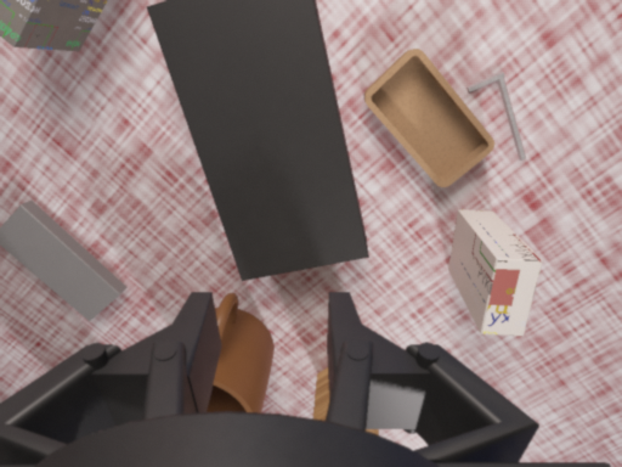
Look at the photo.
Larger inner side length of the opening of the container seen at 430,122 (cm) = 8
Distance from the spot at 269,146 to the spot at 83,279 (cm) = 22
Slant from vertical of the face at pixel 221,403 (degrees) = 1
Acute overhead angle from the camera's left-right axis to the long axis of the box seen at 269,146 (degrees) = 76
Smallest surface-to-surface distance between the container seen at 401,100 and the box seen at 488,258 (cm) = 3
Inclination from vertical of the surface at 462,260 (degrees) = 0
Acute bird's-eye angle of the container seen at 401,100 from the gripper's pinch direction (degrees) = 46
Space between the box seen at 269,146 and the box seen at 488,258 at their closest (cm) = 7
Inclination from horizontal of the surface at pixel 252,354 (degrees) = 89
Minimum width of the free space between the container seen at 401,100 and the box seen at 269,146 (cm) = 2
